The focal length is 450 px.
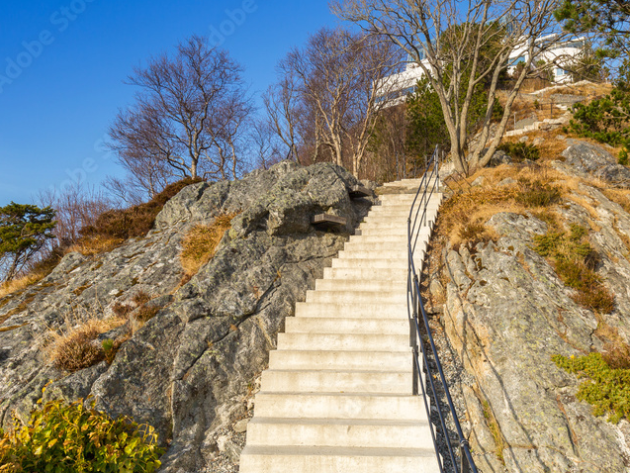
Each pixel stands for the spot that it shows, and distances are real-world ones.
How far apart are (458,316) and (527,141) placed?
1526 cm

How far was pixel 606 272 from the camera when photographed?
8583 millimetres

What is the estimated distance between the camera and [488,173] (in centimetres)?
1382

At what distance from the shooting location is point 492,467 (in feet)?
20.6

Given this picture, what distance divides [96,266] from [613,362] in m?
11.1

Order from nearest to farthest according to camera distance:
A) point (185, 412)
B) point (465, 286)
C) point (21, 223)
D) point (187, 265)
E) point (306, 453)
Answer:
point (306, 453), point (185, 412), point (465, 286), point (187, 265), point (21, 223)

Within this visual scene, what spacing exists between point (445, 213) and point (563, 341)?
15.9 ft

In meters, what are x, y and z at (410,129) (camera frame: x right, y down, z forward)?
(5.56, -6.30, 25.70)

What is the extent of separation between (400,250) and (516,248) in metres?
2.50

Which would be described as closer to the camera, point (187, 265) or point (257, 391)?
point (257, 391)

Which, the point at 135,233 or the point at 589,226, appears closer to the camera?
the point at 589,226

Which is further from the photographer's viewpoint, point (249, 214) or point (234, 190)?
point (234, 190)

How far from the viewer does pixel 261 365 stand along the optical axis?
26.1 feet

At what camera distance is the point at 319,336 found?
807 cm

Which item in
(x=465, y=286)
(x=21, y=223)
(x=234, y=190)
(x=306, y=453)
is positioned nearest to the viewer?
(x=306, y=453)

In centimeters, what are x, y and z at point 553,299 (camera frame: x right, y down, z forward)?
(411, 106, 791)

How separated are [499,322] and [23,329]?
9008 millimetres

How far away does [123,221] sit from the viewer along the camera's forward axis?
1380 cm

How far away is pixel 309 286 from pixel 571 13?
28.4ft

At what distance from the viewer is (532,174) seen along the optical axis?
494 inches

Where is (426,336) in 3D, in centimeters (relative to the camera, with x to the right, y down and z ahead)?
(197, 175, 812)

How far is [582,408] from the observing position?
21.2ft

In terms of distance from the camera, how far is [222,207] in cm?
1269
